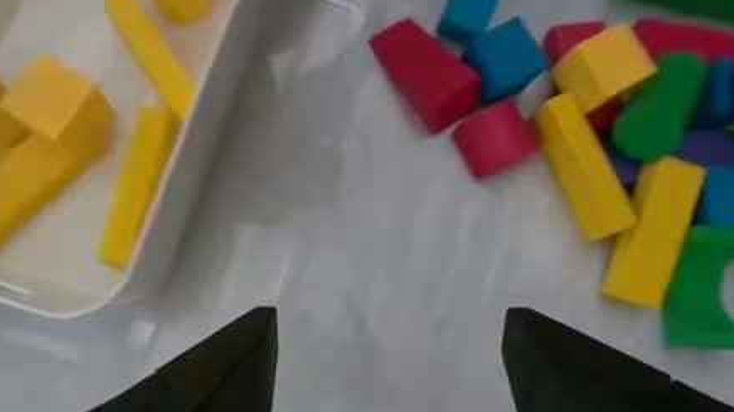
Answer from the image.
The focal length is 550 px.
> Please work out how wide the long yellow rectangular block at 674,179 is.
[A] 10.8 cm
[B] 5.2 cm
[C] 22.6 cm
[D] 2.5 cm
[D] 2.5 cm
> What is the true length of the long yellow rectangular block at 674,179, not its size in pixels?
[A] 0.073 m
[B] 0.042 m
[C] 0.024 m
[A] 0.073 m
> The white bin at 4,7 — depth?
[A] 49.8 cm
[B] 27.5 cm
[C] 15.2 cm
[B] 27.5 cm
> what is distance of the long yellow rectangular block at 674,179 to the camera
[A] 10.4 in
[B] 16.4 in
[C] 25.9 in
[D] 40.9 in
[A] 10.4 in
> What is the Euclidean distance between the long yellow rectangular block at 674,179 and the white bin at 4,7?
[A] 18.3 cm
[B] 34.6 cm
[B] 34.6 cm
